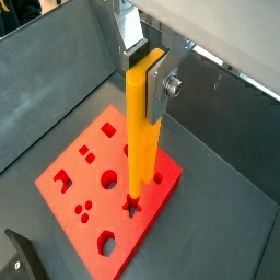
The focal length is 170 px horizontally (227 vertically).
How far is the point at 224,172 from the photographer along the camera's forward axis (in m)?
0.41

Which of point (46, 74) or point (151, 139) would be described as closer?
point (151, 139)

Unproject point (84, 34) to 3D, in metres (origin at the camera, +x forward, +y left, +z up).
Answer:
(0.512, 0.157, 0.239)

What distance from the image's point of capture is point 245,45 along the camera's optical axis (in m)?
0.06

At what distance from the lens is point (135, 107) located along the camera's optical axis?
0.14 metres

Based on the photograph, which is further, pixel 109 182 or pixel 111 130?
pixel 111 130

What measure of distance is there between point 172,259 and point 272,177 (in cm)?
25.0

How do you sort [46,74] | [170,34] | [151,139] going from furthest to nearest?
[46,74] > [151,139] > [170,34]

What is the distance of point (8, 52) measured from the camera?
409 mm

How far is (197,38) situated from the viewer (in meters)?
0.07

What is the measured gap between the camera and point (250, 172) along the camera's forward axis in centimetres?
39.2

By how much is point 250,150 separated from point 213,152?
3.24 inches

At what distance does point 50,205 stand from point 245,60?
0.37 meters

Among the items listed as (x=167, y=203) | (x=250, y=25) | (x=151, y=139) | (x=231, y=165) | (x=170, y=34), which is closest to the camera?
(x=250, y=25)

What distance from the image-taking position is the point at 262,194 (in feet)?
1.27

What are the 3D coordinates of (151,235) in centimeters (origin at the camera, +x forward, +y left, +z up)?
(35.6, -3.1, -15.1)

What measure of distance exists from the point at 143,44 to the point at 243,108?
0.32m

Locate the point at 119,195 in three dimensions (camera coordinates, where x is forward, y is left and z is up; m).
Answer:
(0.346, 0.035, -0.084)

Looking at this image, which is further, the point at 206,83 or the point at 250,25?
the point at 206,83

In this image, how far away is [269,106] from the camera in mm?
322

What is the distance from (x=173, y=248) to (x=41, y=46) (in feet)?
1.61

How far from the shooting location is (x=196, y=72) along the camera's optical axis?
1.313 feet

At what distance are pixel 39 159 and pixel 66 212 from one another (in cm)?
17.8
